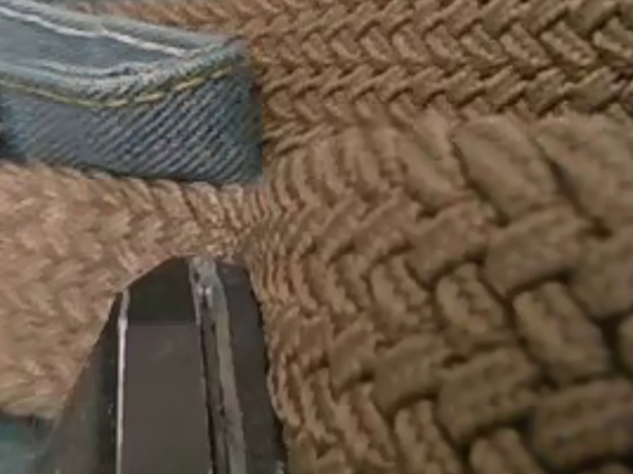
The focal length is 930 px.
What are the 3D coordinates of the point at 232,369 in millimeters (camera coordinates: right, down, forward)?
(-7, 10, 72)

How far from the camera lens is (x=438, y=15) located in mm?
97

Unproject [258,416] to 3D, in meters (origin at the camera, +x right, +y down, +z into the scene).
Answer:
(-0.004, 0.013, 0.069)

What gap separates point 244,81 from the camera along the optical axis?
11.0cm

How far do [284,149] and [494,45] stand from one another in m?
0.029

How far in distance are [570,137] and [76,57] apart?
0.072 m

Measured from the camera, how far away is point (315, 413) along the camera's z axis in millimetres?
67

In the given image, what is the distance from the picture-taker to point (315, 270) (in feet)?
0.236

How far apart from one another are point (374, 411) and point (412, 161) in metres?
0.018

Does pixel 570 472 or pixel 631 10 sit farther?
pixel 631 10

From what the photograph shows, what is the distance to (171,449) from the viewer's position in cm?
6.6

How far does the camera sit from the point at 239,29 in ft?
0.373

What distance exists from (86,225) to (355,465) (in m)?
0.061

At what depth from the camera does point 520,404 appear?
0.059 m

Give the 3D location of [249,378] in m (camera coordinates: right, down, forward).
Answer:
(-0.005, 0.011, 0.072)

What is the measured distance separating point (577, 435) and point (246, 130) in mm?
64

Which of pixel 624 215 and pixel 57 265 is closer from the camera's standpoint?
pixel 624 215

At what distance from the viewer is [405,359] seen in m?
0.062

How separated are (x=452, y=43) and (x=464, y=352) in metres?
0.044

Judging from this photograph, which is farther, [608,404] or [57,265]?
[57,265]

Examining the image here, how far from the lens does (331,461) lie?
64mm
